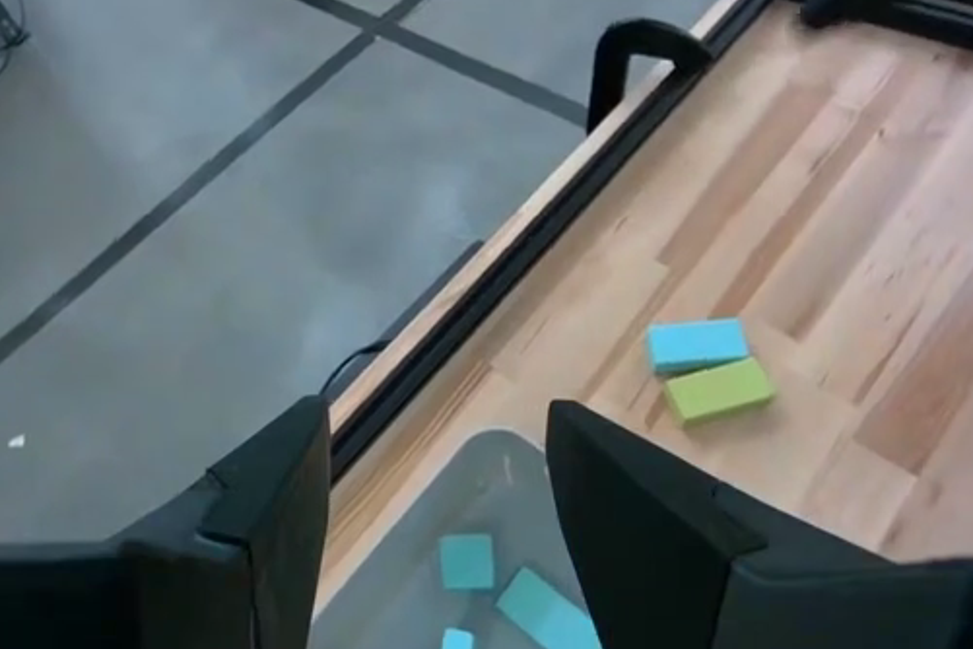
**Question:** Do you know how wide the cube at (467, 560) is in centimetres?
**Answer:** Around 2.9 centimetres, I'd say.

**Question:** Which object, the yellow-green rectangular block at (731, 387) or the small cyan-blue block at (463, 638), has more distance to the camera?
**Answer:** Farther: the yellow-green rectangular block

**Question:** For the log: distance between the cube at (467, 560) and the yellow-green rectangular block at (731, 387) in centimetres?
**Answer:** Estimated: 20.5 centimetres.

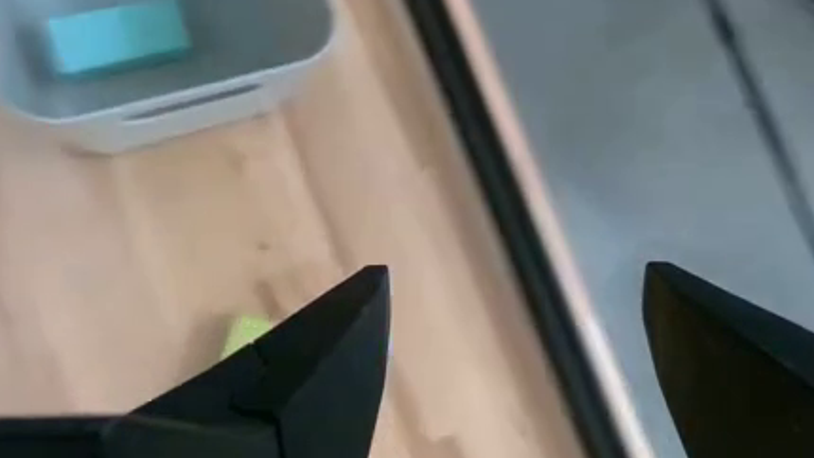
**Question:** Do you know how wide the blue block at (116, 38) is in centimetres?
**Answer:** Around 3.1 centimetres, I'd say.

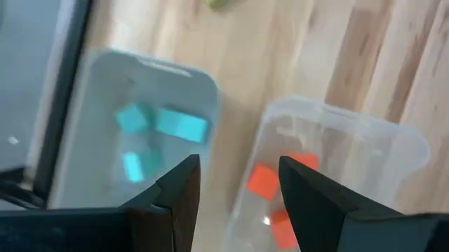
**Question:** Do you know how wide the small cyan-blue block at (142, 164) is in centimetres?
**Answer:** Around 3.0 centimetres, I'd say.

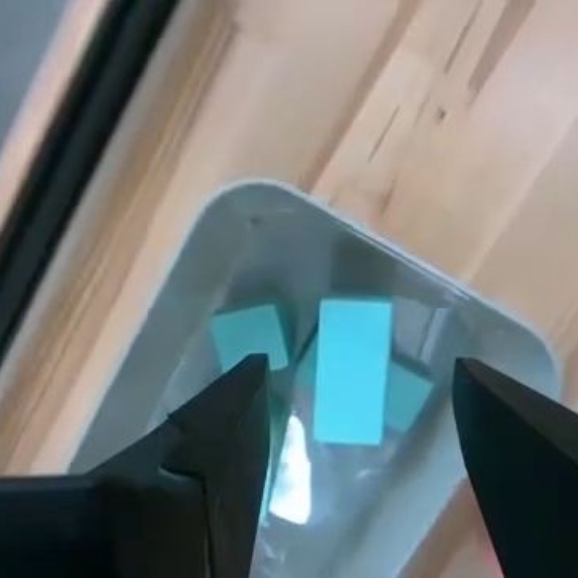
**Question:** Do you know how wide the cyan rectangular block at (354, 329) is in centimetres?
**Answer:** Around 3.0 centimetres, I'd say.

